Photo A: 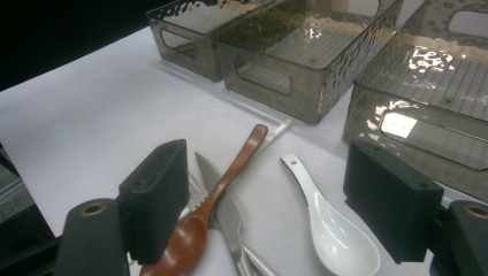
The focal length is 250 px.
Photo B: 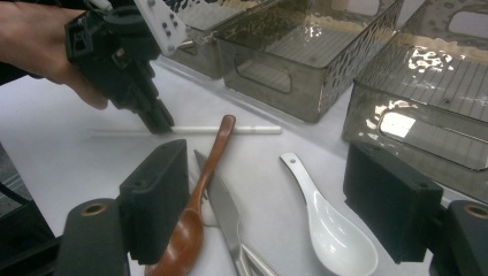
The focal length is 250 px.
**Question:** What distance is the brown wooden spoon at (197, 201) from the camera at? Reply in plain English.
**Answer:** Looking through the camera, the brown wooden spoon at (197, 201) is about 22.4 cm away.

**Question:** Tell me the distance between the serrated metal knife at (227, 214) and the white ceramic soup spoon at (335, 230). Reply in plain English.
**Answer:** The estimated distance from the white ceramic soup spoon at (335, 230) to the serrated metal knife at (227, 214) is 9.0 cm.

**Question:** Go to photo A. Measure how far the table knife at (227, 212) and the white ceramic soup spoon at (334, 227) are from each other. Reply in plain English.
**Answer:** The white ceramic soup spoon at (334, 227) lies at a distance from the table knife at (227, 212) of about 9.1 cm.

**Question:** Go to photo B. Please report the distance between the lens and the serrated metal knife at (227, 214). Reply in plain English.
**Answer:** The camera sees the serrated metal knife at (227, 214) at a depth of 21.9 cm.

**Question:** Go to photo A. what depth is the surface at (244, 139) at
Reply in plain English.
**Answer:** The surface at (244, 139) appears at a camera distance of 29.7 cm.

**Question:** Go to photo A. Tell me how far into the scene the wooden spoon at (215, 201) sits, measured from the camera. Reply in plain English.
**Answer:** The camera sees the wooden spoon at (215, 201) at a depth of 22.5 cm.

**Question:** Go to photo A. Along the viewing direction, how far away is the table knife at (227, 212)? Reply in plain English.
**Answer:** From the lens, the table knife at (227, 212) is about 22.2 cm away.

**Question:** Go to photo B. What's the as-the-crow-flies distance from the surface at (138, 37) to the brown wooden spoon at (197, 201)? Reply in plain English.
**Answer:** Straight-line distance, the surface at (138, 37) to the brown wooden spoon at (197, 201): 14.8 cm.

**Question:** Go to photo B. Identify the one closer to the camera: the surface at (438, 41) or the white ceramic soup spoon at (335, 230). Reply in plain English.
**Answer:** Comparing the surface at (438, 41) with the white ceramic soup spoon at (335, 230), the nearer to the camera is the white ceramic soup spoon at (335, 230).

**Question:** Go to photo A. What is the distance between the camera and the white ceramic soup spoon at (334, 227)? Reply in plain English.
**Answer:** The z-distance from the camera to the white ceramic soup spoon at (334, 227) is 20.2 cm.

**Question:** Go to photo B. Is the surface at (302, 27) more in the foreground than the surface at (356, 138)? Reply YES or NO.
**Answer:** NO

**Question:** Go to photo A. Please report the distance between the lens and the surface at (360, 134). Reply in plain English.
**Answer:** The surface at (360, 134) lies at roughly 25.3 cm from the camera.

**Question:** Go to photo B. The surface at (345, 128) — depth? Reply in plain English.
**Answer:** The surface at (345, 128) lies at roughly 26.4 cm from the camera.

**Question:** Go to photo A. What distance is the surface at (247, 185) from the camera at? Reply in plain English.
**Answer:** The scene depth at the surface at (247, 185) is 25.3 cm.

